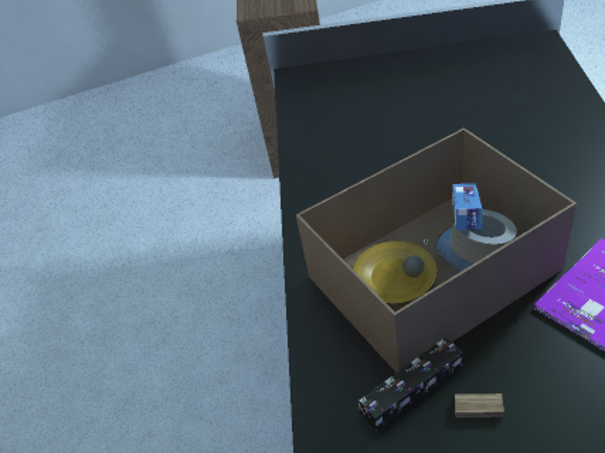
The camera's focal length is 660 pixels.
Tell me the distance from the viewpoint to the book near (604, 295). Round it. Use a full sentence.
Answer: From where the picture was taken, the book near (604, 295) is about 1.2 meters away.
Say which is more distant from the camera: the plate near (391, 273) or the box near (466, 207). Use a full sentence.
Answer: Looking at the plate near (391, 273) and the box near (466, 207), the one further back is the plate.
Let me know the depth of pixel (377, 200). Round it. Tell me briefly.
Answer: From the lens, pixel (377, 200) is about 1.3 meters away.
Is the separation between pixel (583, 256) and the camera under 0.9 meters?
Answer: no
